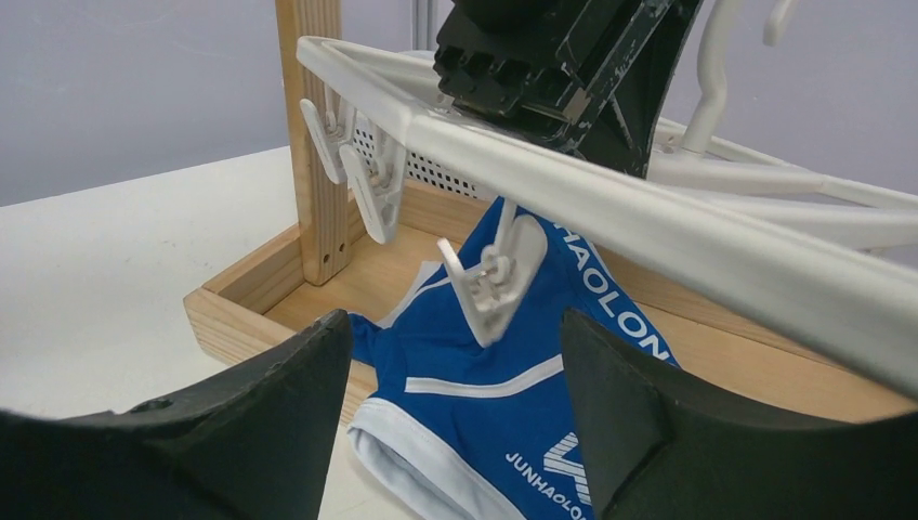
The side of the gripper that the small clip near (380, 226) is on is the left.
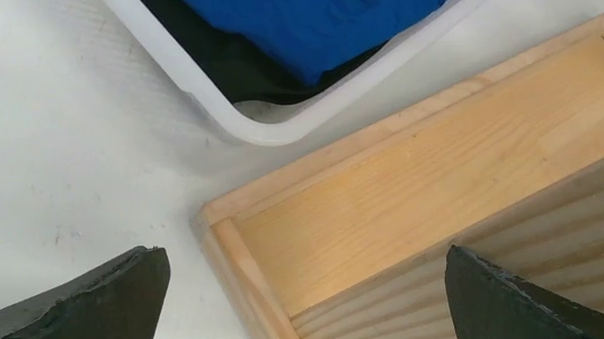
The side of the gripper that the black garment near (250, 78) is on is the left.
